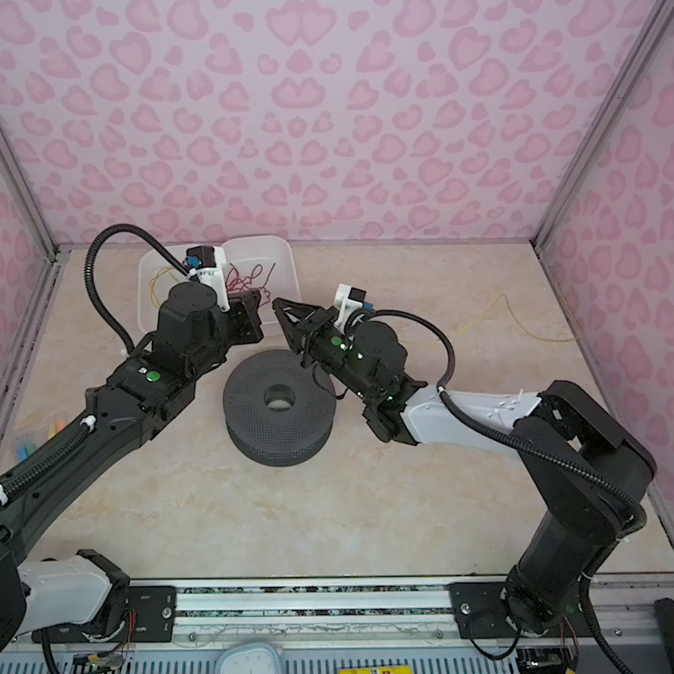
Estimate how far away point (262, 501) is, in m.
0.859
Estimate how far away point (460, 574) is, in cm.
79.0
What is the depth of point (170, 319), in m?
0.574
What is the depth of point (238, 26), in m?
0.894
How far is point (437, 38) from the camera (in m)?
0.908
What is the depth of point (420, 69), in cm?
94.9
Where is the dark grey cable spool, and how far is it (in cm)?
(288, 429), 86.3 cm
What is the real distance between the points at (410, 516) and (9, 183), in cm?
100.9
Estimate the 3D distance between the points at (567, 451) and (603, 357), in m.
0.713
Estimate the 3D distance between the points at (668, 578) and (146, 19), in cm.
122.6
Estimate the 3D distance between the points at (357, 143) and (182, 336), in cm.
67.0
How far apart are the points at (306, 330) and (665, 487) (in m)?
0.728
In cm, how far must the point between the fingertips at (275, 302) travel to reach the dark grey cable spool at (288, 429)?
21.9
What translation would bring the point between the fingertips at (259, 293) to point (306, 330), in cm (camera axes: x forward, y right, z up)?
-5.7, 6.8, -5.1
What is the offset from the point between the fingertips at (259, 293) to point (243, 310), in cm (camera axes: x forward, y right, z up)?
-10.6, -1.9, -2.2
